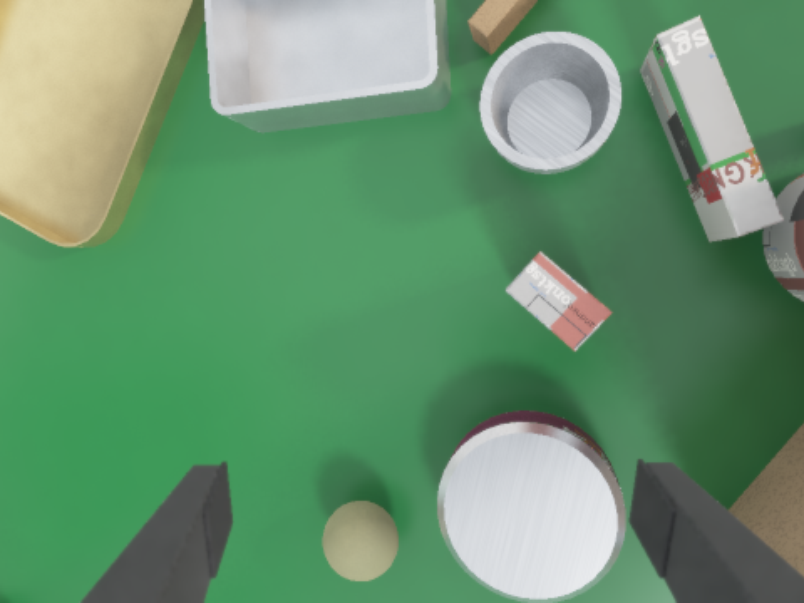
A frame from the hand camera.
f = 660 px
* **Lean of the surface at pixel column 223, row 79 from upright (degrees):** 1 degree
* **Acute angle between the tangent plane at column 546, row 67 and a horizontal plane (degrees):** 78 degrees
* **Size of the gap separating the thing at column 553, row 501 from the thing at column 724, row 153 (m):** 0.106 m
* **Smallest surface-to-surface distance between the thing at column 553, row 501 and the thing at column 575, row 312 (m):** 0.040 m
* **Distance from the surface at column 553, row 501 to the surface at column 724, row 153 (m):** 0.164 m
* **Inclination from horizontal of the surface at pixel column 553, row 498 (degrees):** 0 degrees
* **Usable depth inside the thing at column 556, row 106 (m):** 0.038 m
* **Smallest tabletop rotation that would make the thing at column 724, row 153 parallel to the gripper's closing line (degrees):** 69 degrees
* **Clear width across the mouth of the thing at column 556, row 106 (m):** 0.049 m
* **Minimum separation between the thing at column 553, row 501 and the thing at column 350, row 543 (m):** 0.026 m
